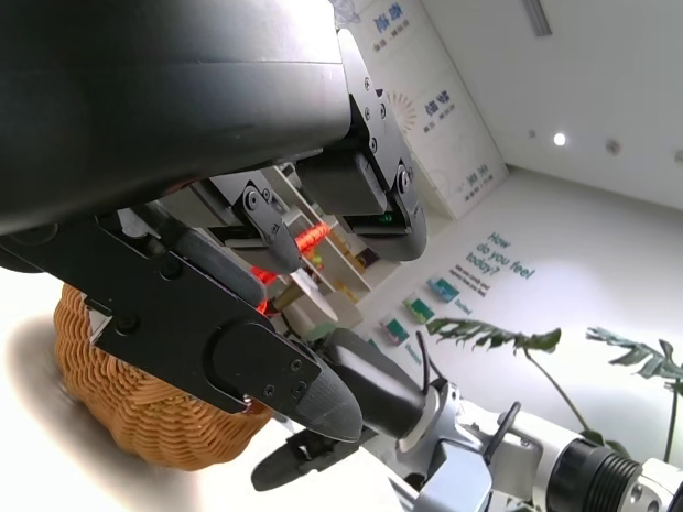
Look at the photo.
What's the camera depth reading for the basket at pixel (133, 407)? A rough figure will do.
Depth: 0.3 m.
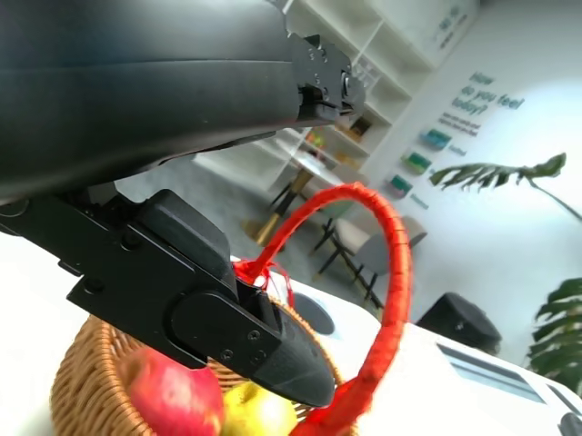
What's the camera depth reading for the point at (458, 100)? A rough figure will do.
Depth: 3.2 m.
